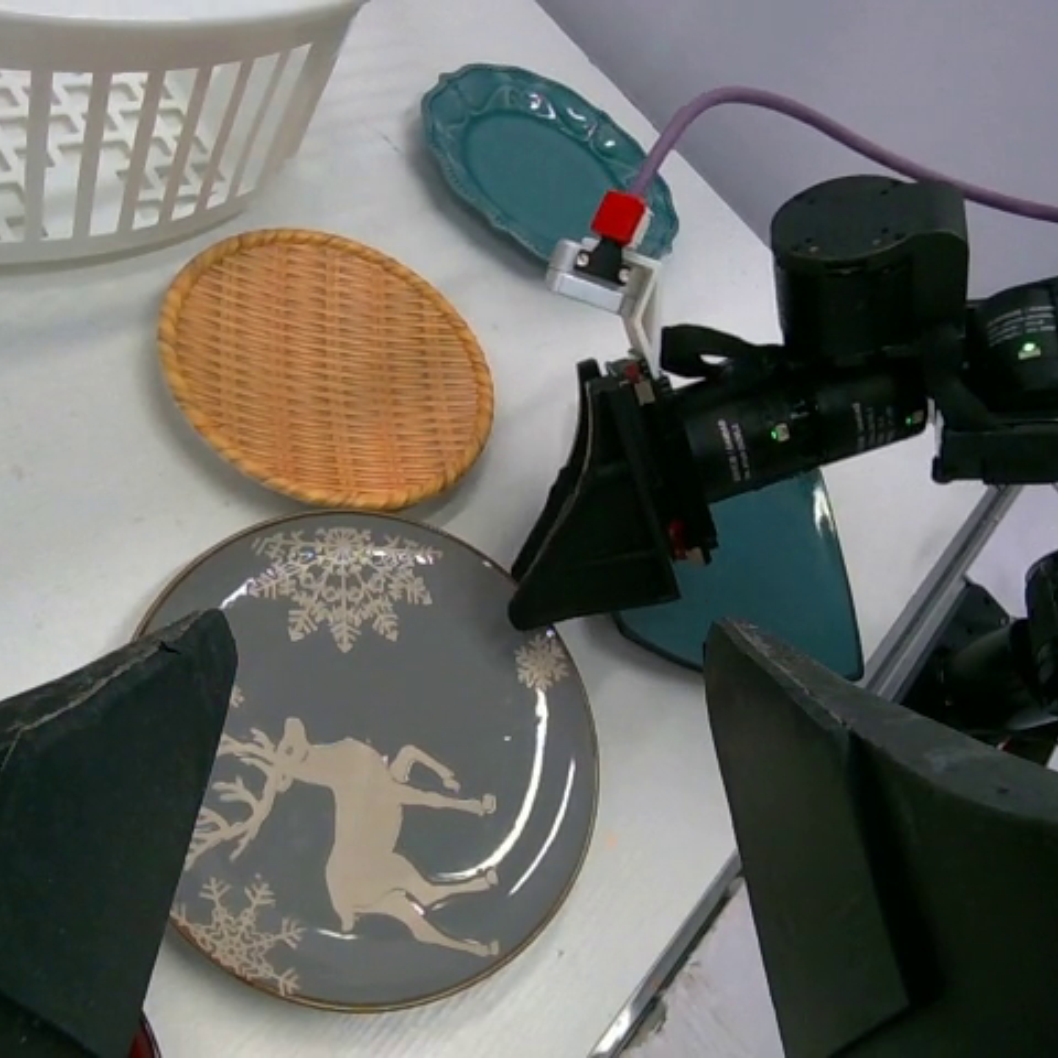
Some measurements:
- Does the orange woven plate near 331,375 measure less than 100 mm from side to side? Return a boolean.
- False
- For this image, determine the depth of the orange woven plate near 331,375. (Unit: mm) Tell me briefly.
- 465 mm or so.
- Camera-to-white plastic bin near 58,131 range (mm)? Tell me briefly.
- Its depth is about 352 mm.
